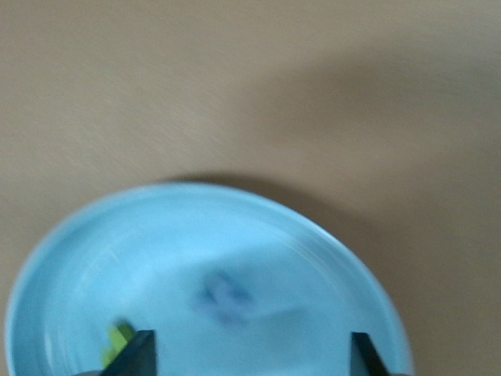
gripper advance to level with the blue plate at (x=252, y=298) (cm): 2.9
